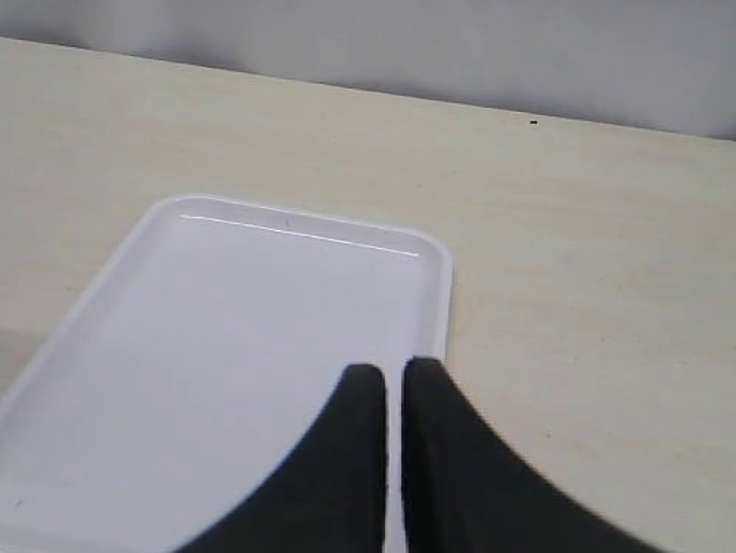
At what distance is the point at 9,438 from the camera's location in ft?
1.082

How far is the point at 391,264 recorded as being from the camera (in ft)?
1.533

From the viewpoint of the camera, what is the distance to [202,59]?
0.698m

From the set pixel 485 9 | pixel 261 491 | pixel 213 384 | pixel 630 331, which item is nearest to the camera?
pixel 261 491

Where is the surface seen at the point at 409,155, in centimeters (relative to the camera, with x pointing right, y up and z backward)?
(3.4, 9.9, -59.3)

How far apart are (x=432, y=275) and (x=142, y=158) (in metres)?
0.246

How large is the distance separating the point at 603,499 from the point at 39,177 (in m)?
0.417

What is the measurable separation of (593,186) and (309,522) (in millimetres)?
554

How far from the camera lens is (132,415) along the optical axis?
1.150 ft

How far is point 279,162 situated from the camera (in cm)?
56.2

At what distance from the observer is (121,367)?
37.4 centimetres

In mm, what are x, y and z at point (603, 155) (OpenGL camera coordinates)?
(204, 105, -628)

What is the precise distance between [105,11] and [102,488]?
52.0cm

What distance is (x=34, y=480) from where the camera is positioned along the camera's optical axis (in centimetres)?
31.7

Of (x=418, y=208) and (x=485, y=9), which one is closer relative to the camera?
(x=418, y=208)

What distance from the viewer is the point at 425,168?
1.901 ft

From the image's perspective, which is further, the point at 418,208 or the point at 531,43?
the point at 531,43

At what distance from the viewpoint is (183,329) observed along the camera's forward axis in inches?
15.75

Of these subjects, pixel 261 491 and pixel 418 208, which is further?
pixel 418 208

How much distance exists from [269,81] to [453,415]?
2.079ft

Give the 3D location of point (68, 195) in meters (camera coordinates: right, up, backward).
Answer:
(-0.205, 0.056, -0.496)

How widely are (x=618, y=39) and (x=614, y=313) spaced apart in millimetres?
284

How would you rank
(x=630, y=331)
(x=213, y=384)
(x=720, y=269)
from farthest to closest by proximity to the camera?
(x=720, y=269)
(x=630, y=331)
(x=213, y=384)
